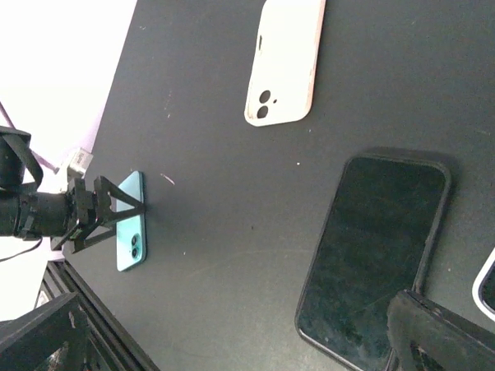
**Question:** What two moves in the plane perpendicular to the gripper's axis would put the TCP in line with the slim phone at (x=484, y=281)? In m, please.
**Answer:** Aligning the claw with the slim phone at (x=484, y=281) in the tool frame takes 0.139 m right and 0.049 m down.

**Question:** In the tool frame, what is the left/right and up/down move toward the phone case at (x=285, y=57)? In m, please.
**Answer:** To line the gripper up with the phone case at (x=285, y=57) in its own frame, it should move 0.051 m right and 0.056 m up.

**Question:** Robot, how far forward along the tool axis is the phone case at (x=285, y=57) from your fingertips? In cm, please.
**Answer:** Estimated 28.8 cm.

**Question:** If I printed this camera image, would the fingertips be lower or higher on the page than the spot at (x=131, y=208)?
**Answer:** In the camera image, the fingertips appear lower than the spot at (x=131, y=208).

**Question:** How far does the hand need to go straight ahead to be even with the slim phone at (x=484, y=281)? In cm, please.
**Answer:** Still 7.1 cm.

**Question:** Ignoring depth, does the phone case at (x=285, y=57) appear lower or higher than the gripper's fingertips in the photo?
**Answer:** In the photo, the phone case at (x=285, y=57) appears higher than the gripper's fingertips.

